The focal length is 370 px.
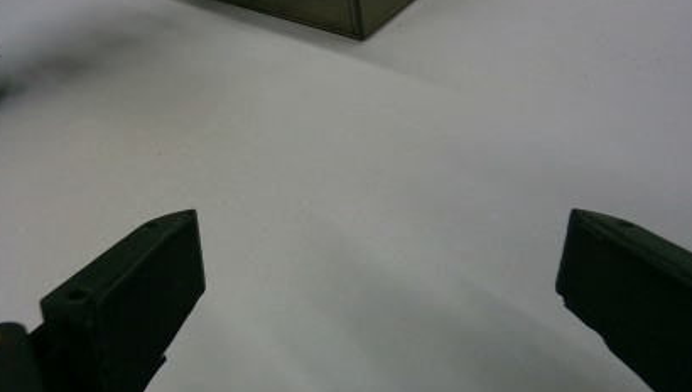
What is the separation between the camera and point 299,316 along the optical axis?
13.4cm

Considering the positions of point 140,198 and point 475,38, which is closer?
point 140,198

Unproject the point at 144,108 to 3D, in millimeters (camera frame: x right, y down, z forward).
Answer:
(-130, -56, 236)

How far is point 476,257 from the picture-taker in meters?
0.136

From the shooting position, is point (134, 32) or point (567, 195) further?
point (134, 32)

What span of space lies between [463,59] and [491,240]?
0.120 m

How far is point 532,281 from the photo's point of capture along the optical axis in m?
0.127

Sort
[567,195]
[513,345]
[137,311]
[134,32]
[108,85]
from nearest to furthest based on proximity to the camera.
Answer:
[137,311] → [513,345] → [567,195] → [108,85] → [134,32]

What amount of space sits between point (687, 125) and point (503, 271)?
110 millimetres

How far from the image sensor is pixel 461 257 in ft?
0.450

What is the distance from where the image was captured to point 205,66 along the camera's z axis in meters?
0.255

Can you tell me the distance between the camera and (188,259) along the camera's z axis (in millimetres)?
84

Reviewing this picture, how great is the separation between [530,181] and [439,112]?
5.8 cm

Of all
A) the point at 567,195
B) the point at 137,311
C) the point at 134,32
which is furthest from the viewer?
the point at 134,32

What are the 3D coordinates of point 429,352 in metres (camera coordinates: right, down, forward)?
(0.027, 0.051, 0.119)

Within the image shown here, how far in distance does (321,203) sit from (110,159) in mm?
135

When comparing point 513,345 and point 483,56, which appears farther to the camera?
point 483,56

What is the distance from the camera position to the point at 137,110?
23.6cm

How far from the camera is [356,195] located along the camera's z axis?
0.537ft

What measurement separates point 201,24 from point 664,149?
0.314 meters

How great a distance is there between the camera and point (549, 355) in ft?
0.369

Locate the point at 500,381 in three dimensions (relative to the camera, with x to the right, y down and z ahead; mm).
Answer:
(47, 56, 111)

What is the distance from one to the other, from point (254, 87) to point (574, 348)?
20.9 centimetres
